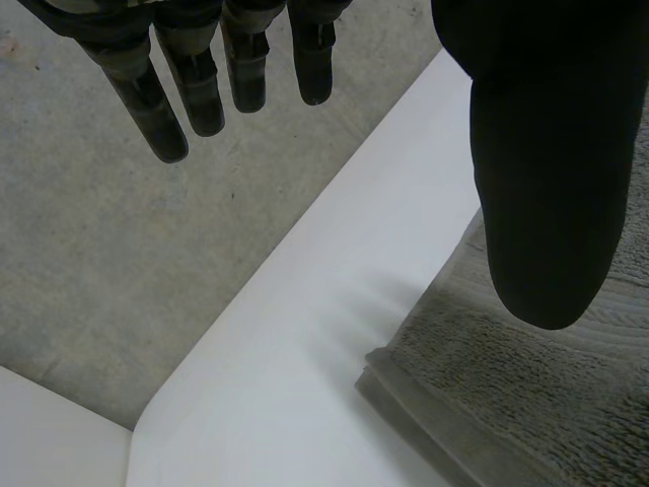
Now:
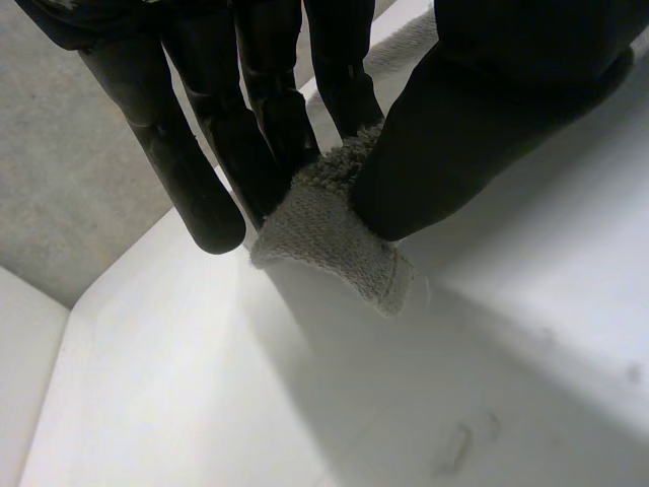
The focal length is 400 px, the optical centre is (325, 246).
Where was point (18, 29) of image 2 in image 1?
[70, 170]
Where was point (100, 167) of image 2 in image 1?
[150, 284]
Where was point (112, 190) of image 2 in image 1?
[162, 304]
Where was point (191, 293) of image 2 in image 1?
[260, 448]
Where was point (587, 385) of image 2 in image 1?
out of view
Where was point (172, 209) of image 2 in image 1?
[223, 314]
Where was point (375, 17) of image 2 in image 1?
[402, 93]
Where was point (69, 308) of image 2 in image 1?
[130, 429]
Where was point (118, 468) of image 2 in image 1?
out of view
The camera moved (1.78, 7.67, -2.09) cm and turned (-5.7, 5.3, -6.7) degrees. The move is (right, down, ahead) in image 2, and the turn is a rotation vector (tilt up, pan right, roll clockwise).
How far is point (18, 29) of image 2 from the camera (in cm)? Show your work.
In image 1: (70, 170)
Lens distortion: small
Without the rotation = (70, 170) rotated by (5.7, -5.3, 6.7) degrees = (20, 86)
Parallax in y = 86 - 29 = 57 px
Pixels from centre = 86 - 246 = -160 px
Depth = (focal length * move down - pixels from centre * move ahead) / parallax = (400 * 7.67 - (-160) * (-2.09)) / 57 = (3068 - 334.4) / 57 = 2733.6 / 57 = 48.0 cm
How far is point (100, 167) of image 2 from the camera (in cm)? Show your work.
In image 1: (150, 284)
Lens distortion: small
Without the rotation = (150, 284) rotated by (5.7, -5.3, 6.7) degrees = (103, 221)
Parallax in y = 221 - 167 = 54 px
Pixels from centre = 221 - 246 = -25 px
Depth = (focal length * move down - pixels from centre * move ahead) / parallax = (400 * 7.67 - (-25) * (-2.09)) / 54 = (3068 - 52.25) / 54 = 3015.75 / 54 = 55.8 cm
